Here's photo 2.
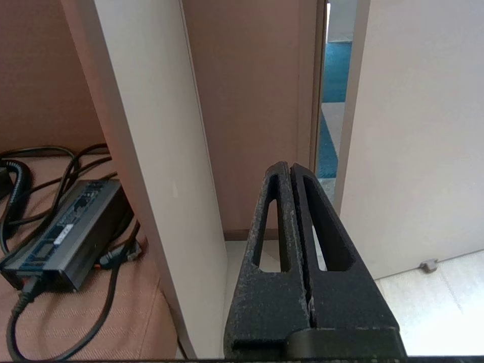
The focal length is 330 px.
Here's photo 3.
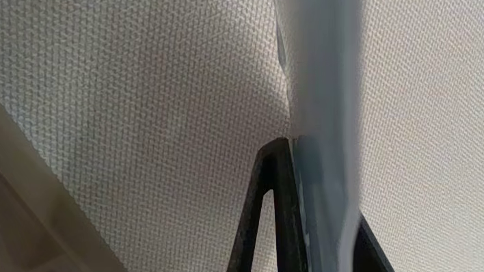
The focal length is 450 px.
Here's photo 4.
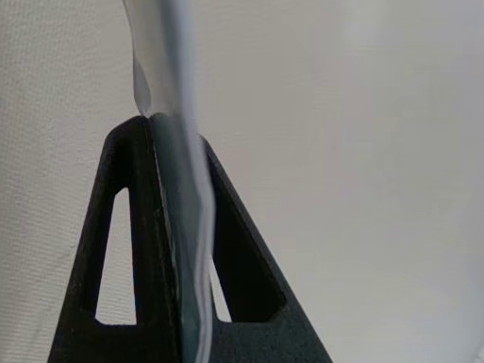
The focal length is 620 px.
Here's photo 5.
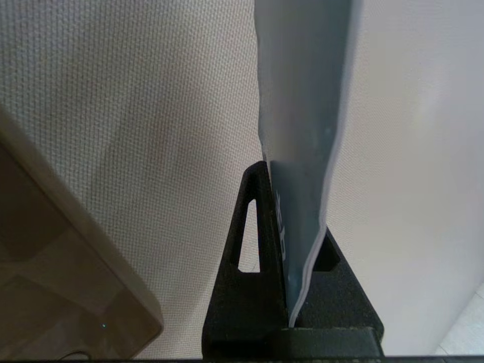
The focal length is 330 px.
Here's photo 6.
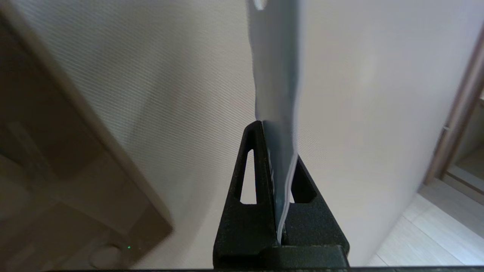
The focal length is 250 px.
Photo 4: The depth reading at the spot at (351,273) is eighteen inches.
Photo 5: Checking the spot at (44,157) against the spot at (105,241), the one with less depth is the spot at (44,157).
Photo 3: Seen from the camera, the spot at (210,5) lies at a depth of six inches.
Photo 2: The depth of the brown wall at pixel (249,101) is thirty-two inches.
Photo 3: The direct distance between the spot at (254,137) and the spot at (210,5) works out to two inches.
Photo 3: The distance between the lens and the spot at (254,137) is seven inches.
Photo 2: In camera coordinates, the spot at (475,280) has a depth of thirty-five inches.
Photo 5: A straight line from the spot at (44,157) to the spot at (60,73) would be one inch long.
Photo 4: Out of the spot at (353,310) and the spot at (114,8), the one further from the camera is the spot at (353,310).
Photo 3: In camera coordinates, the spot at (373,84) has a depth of seven inches.
